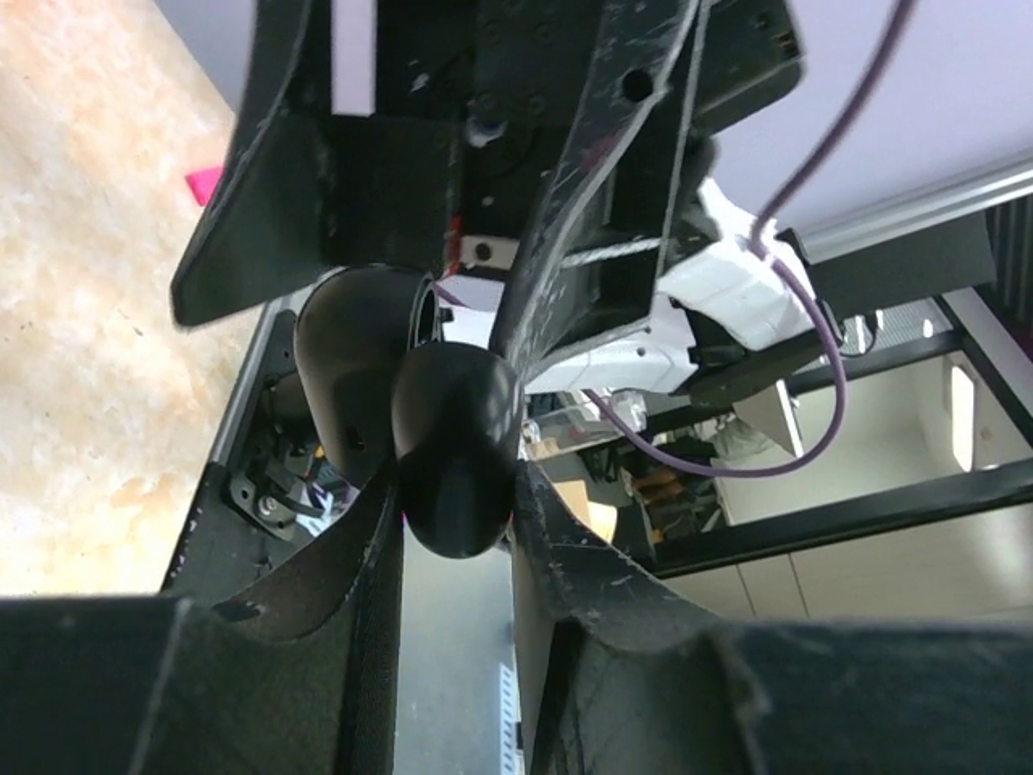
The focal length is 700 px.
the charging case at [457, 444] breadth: 0.023 m
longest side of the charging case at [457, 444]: 0.043 m
